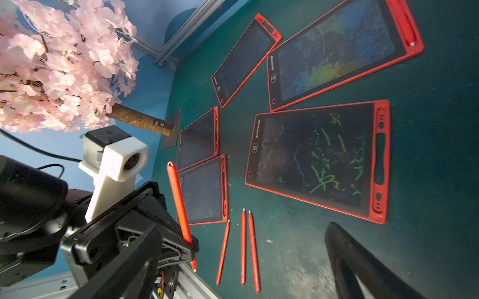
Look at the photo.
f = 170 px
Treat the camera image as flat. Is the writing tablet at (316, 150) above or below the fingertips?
Above
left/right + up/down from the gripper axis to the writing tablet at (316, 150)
Right 12.0 centimeters; down 4.4 centimeters
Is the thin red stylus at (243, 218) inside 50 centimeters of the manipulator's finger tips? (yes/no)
Yes
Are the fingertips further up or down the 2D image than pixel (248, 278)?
Up
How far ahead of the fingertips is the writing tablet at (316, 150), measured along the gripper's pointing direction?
Approximately 16.9 centimeters
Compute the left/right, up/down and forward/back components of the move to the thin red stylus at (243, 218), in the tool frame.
Right 0.6 centimeters; down 19.1 centimeters; forward 17.1 centimeters
